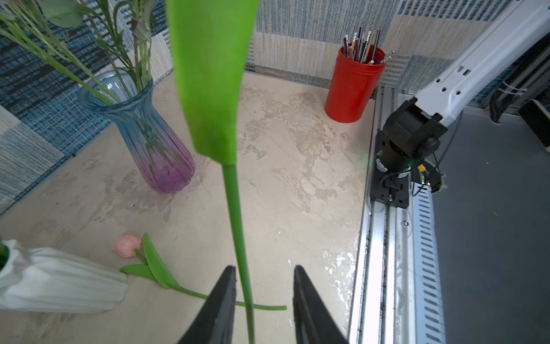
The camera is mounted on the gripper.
Moving straight along its axis, the tool tip reaches the level of the pink tulip after 19 centimetres.
Moving straight along its axis, the tool tip reaches the level of the white vase after 7 centimetres.
Relative to the end effector, the pink tulip falls on the left.
With the gripper as reference, the white vase sits to the left.
